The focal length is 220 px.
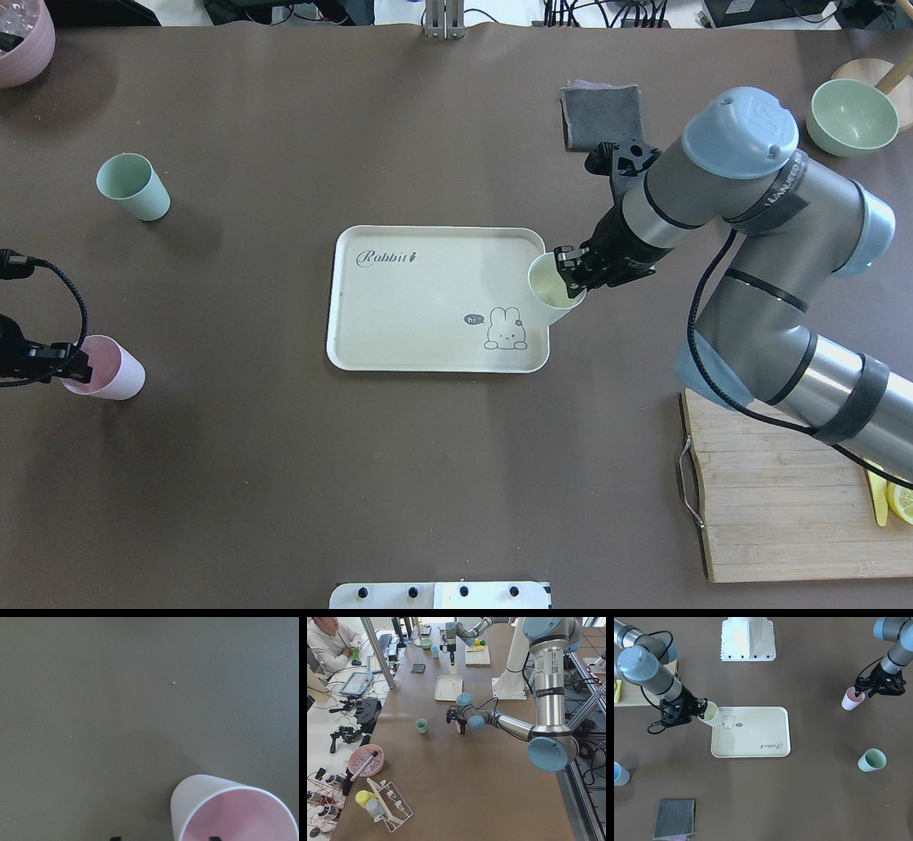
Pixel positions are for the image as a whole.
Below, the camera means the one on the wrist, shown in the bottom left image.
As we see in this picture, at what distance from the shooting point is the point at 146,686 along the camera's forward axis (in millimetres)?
214

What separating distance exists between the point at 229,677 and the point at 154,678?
7.7cm

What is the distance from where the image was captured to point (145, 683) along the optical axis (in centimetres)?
21.4

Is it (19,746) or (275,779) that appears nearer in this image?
(19,746)

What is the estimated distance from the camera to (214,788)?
17.1 cm

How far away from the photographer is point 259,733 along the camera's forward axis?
8.80 inches

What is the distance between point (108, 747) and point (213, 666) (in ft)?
0.44

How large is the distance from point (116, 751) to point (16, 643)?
140 mm

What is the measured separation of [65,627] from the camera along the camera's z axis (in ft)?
0.68

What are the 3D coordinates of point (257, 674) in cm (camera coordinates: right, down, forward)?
(11.0, -5.7, 22.3)

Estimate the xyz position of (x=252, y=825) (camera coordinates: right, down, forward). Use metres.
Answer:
(0.093, 0.087, 0.196)

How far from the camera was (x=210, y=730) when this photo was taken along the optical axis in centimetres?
21.9

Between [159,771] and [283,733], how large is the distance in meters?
0.14

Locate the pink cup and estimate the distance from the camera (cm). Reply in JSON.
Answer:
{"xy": [233, 814], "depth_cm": 20.9}

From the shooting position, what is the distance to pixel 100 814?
0.694ft

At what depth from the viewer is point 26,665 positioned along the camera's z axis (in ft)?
0.67
